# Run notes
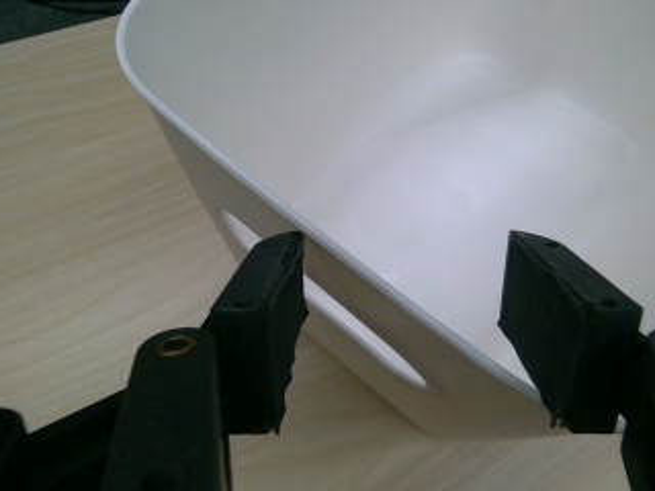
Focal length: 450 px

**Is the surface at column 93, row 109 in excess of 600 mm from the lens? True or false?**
false

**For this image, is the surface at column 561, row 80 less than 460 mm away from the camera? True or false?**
true

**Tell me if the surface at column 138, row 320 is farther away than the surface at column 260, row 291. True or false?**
true

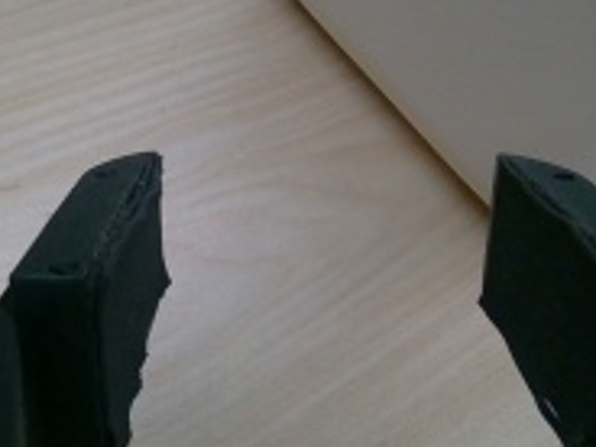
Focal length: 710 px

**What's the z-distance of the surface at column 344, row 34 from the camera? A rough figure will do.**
Close to 213 mm.

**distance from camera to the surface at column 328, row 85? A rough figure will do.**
222 mm, roughly.

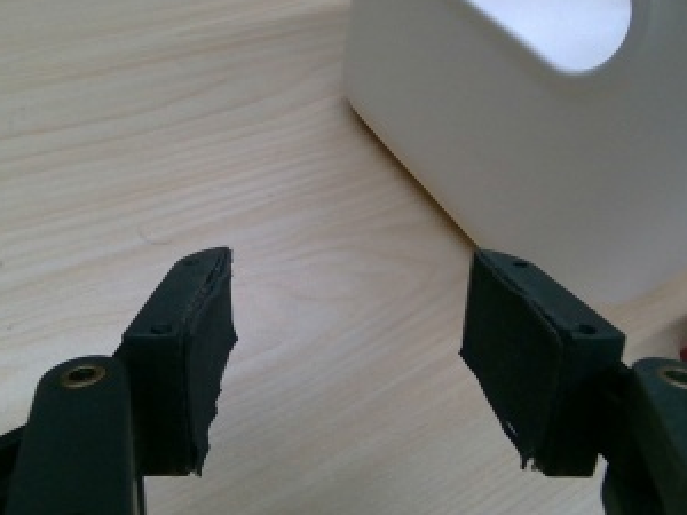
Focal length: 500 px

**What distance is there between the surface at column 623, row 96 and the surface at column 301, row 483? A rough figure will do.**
~138 mm

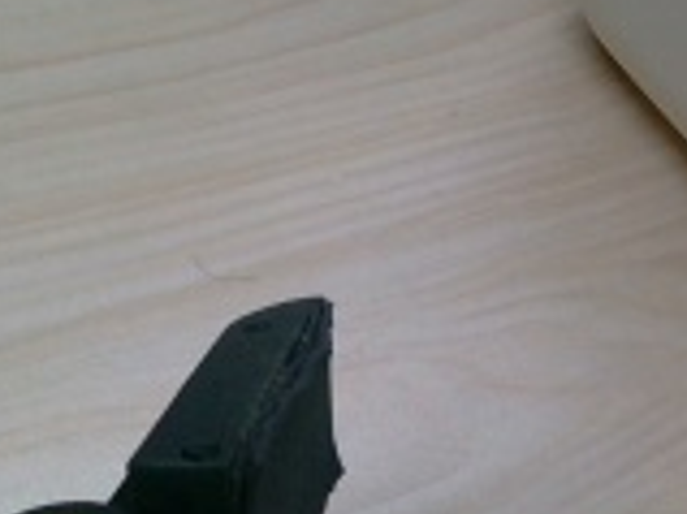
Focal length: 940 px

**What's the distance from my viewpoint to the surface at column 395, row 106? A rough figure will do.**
Roughly 234 mm.

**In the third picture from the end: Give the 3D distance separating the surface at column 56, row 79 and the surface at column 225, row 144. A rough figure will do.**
Roughly 56 mm.

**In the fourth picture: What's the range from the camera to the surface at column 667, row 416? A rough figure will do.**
Depth: 178 mm.

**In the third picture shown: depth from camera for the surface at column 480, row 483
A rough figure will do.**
I'd estimate 157 mm.

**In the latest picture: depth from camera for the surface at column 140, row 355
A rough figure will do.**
Its depth is about 189 mm.

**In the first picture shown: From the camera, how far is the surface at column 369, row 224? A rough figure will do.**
Estimated at 268 mm.

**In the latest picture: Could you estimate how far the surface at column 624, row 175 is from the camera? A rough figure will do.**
I'd estimate 219 mm.

